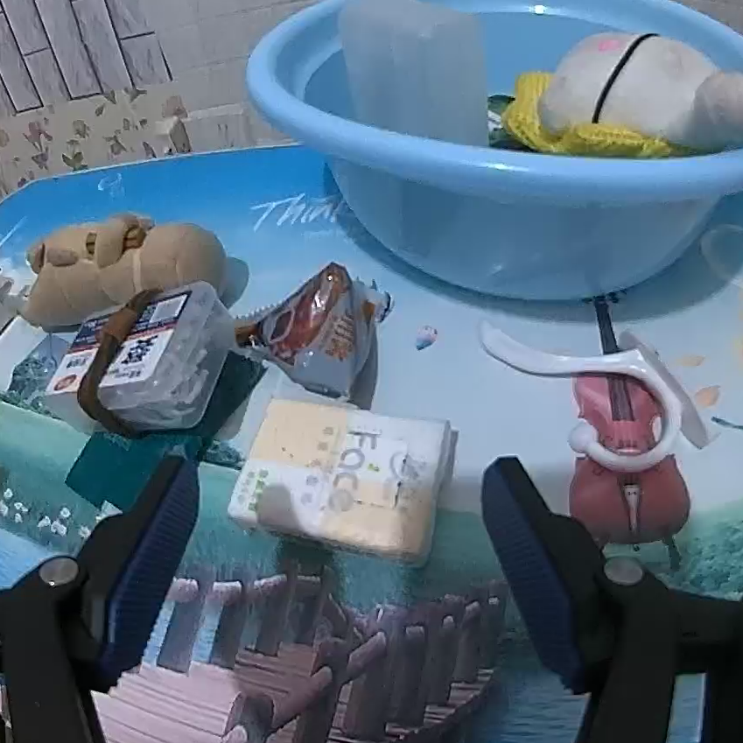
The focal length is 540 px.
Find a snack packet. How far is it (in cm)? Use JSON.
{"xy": [321, 337], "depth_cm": 19.4}
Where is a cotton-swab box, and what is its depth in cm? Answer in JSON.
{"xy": [150, 359], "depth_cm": 17.3}
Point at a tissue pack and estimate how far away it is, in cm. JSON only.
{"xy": [347, 477], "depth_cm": 15.8}
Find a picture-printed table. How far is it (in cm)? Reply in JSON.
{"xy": [391, 696], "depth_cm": 13.0}
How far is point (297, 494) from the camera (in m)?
0.157
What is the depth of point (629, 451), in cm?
16.8
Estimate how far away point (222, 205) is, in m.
0.311
